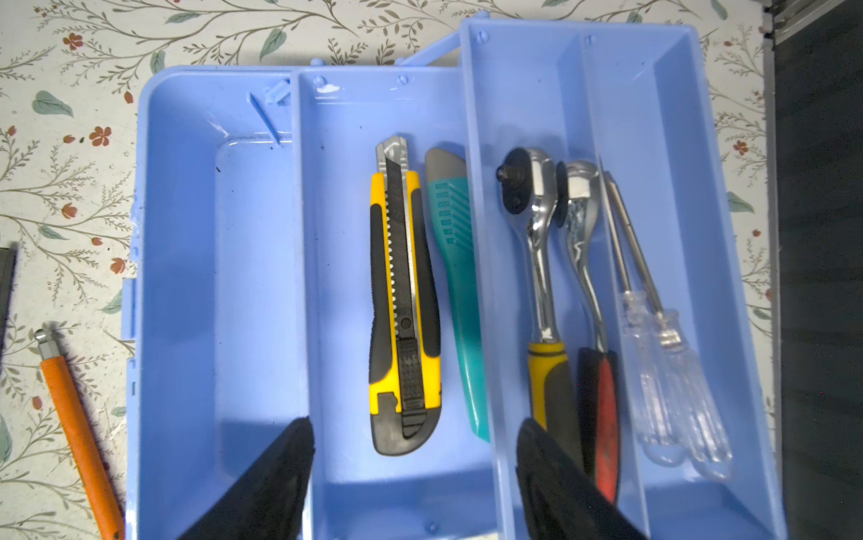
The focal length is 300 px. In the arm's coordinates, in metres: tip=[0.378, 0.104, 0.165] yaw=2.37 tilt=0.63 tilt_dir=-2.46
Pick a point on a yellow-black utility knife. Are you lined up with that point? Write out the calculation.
Yellow-black utility knife: at (406, 327)
Where the gripper would land if lowered vertically: (402, 388)
Gap right in the image ≈ 0.002 m
Gap up in the image ≈ 0.028 m
Image right, in the arm's axes = (cos(yaw), sin(yaw)) = (cos(2.37), sin(2.37)) = (-0.717, 0.697)
Image up, in the arm's axes = (-sin(yaw), cos(yaw)) = (-0.697, -0.717)
Move = gap right × image right + gap up × image up = 0.002 × (-0.717, 0.697) + 0.028 × (-0.697, -0.717) = (-0.021, -0.019) m
Target = tip + move = (0.378, 0.104) + (-0.021, -0.019) = (0.357, 0.085) m
Distance to move = √((-0.021)² + (-0.019)²) = 0.028 m
Lined up (within 0.02 m)? 0.028 ≥ 0.02, so no
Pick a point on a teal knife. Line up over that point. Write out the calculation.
Teal knife: at (445, 165)
Where the gripper would land if lowered vertically: (402, 388)
Gap right in the image ≈ 0.025 m
Gap up in the image ≈ 0.115 m
Image right, in the arm's axes = (cos(yaw), sin(yaw)) = (cos(2.37), sin(2.37)) = (-0.717, 0.697)
Image up, in the arm's axes = (-sin(yaw), cos(yaw)) = (-0.697, -0.717)
Move = gap right × image right + gap up × image up = 0.025 × (-0.717, 0.697) + 0.115 × (-0.697, -0.717) = (-0.098, -0.065) m
Target = tip + move = (0.378, 0.104) + (-0.098, -0.065) = (0.280, 0.039) m
Distance to move = √((-0.098)² + (-0.065)²) = 0.118 m
Lined up before the move (within 0.02 m)? 0.118 ≥ 0.02, so no
